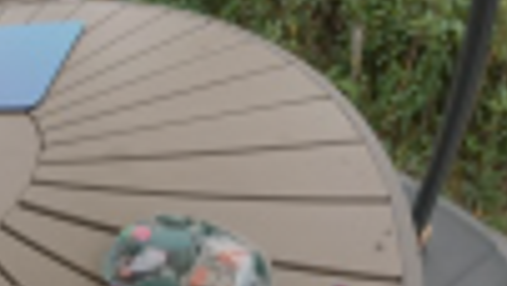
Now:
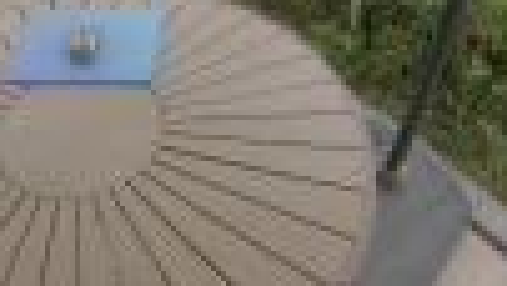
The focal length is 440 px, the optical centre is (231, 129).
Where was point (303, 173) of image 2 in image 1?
[274, 249]
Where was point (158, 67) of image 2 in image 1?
[53, 88]
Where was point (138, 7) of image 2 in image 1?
[58, 19]
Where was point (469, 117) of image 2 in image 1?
[498, 162]
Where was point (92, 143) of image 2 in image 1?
out of view
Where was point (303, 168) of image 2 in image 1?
[274, 239]
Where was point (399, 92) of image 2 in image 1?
[413, 143]
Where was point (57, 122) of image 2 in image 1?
out of view
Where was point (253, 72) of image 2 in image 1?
[198, 88]
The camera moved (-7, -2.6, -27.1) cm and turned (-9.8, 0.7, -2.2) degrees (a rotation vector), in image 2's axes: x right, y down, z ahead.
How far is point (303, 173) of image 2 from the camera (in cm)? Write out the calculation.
Same point in image 1: (274, 249)
Lens distortion: small
Corrected for the turn = (274, 249) rotated by (9.8, -0.7, 2.2) degrees = (264, 172)
Shift in x = 264 − 303 = -39 px
Pixels from centre = 264 − 231 = 33 px
Depth = (focal length × move right − pixels from centre × move ahead) / shift = (440 × (-7) − 33 × (-27.1)) / (-39) = (-3080 − (-894.3)) / (-39) = -2185.7 / (-39) = 56.0 cm
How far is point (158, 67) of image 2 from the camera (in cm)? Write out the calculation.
Same point in image 1: (53, 88)
Lens distortion: too large to triangulate
Estimated depth ≈ 69.0 cm
